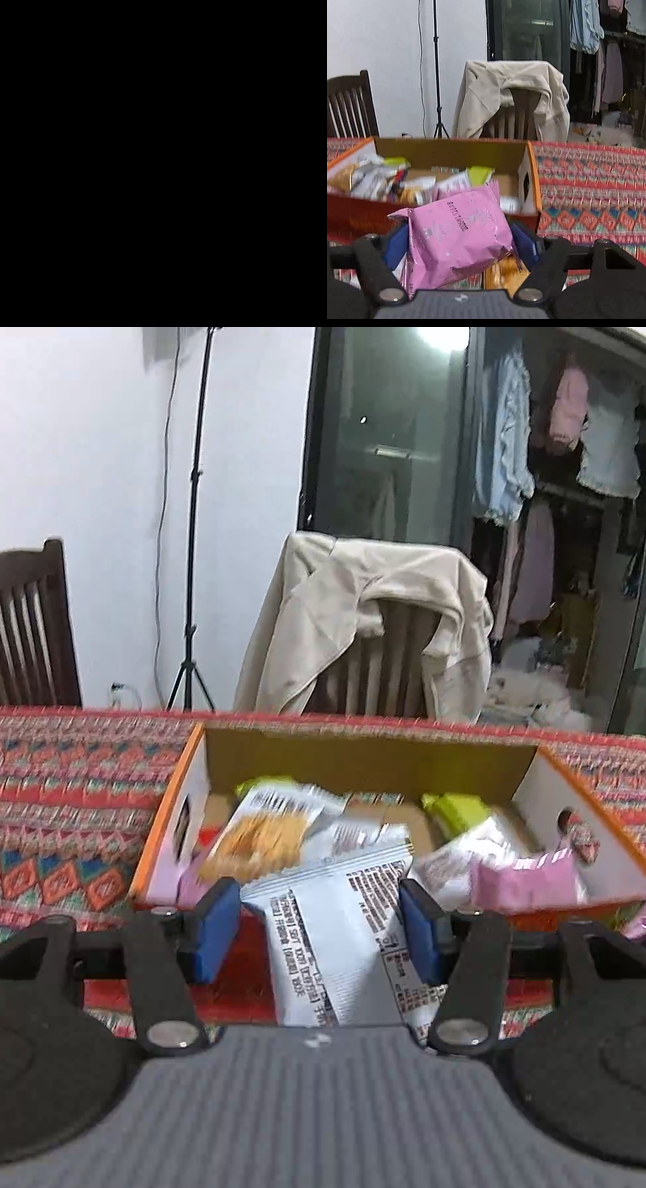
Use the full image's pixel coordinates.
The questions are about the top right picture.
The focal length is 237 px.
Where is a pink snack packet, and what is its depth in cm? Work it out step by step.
Position in the image: (458, 229)
Endpoints: (407, 252), (507, 221)
Apparent size = sqrt((507 - 407)^2 + (252 - 221)^2) = 105 px
Actual size: about 5.7 cm
Depth = focal length * actual size / apparent size = 237 * 5.7 / 105 = 12.9 cm
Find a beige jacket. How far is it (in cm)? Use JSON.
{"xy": [521, 75], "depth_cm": 103.6}
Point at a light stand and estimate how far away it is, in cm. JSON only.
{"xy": [435, 45], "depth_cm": 160.6}
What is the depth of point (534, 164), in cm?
32.6
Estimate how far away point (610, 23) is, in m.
2.072
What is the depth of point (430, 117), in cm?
185.2
